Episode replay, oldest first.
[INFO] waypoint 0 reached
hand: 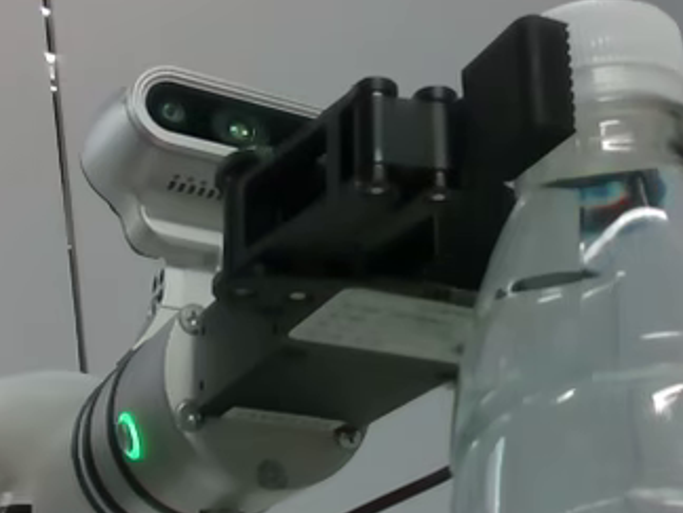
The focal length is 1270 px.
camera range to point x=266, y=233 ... 23.6 centimeters
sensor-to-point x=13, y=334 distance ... 73.8 centimeters
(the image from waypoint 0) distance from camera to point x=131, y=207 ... 35.3 centimeters
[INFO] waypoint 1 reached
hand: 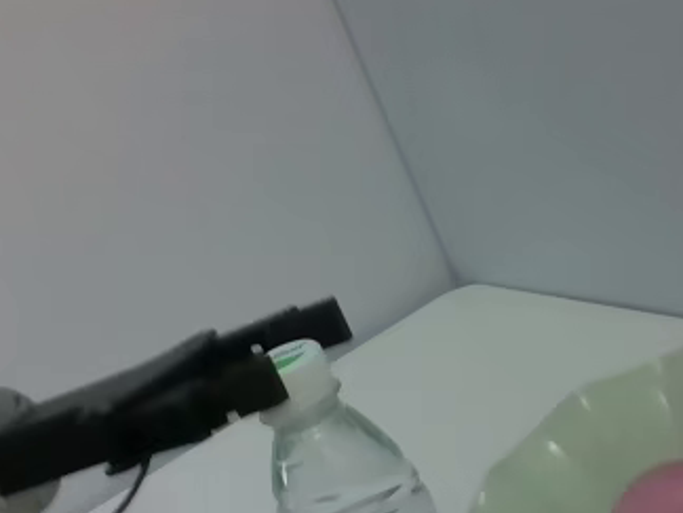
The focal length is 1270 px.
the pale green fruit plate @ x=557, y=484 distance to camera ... 58.9 centimeters
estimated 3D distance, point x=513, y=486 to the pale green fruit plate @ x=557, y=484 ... 2.3 centimeters
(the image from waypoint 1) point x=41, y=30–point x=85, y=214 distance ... 12.6 centimeters
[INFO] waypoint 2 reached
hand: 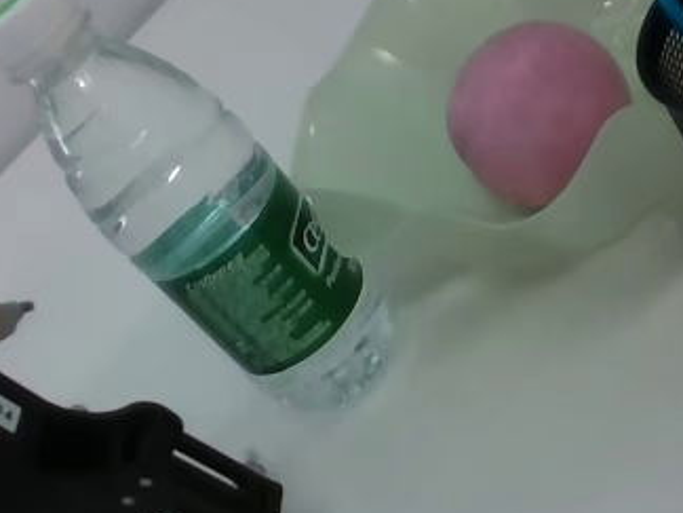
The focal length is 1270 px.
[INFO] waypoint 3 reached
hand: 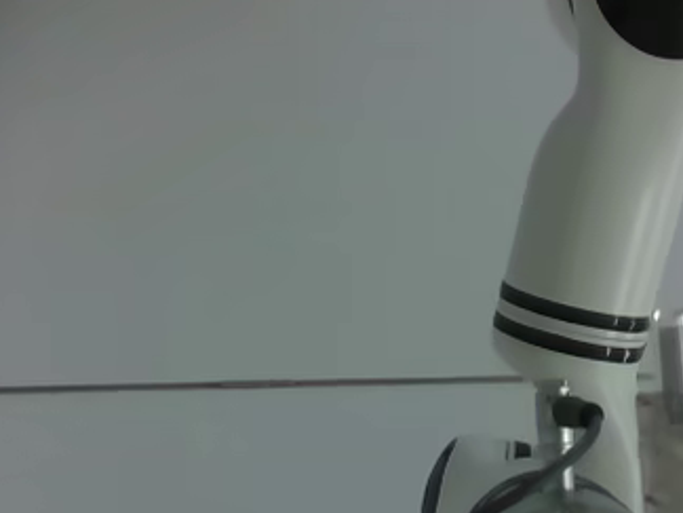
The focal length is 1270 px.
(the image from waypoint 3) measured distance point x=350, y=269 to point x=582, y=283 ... 38.6 centimeters
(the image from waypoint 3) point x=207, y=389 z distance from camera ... 80.5 centimeters
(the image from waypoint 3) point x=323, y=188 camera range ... 80.0 centimeters
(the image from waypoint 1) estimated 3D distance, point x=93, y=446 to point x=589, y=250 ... 45.9 centimeters
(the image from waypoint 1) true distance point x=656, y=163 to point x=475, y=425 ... 19.1 centimeters
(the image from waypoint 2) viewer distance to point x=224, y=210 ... 42.1 centimeters
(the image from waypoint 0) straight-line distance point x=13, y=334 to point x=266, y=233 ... 53.3 centimeters
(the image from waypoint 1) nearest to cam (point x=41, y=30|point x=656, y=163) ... point x=656, y=163
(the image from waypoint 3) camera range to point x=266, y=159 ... 79.6 centimeters
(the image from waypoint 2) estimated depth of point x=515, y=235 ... 40.0 centimeters
